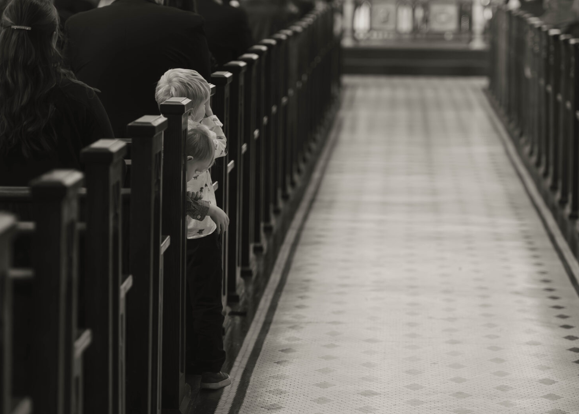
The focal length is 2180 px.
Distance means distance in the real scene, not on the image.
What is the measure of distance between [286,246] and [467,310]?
304cm

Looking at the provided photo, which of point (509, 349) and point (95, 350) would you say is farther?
point (509, 349)

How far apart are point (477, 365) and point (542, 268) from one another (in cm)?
368

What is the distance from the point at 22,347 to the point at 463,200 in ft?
40.8

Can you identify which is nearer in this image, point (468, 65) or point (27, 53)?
point (27, 53)

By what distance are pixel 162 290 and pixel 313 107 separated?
1621cm

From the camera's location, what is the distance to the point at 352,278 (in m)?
12.4

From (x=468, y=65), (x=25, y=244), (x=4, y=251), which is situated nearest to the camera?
(x=4, y=251)

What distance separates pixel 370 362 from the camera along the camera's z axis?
9.30m

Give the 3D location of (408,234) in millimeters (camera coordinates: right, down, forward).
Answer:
(805, 183, 14763)

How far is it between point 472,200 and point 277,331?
23.5ft

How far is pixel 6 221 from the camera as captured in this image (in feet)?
12.0

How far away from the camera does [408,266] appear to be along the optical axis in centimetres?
1294

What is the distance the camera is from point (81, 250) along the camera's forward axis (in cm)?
558

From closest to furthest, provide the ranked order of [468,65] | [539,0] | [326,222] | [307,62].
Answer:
[326,222], [307,62], [539,0], [468,65]

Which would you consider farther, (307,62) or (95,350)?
(307,62)

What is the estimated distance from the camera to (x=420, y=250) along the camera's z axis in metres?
13.7

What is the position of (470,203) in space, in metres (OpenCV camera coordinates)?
(1.41, -0.03, 16.95)

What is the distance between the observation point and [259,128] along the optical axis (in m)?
12.7

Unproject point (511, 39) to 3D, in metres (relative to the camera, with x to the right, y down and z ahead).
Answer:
(2.76, -2.08, 27.10)

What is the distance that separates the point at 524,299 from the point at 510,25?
1597 cm

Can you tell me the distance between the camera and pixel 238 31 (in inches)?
499

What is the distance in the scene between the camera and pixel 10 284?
3.90 m
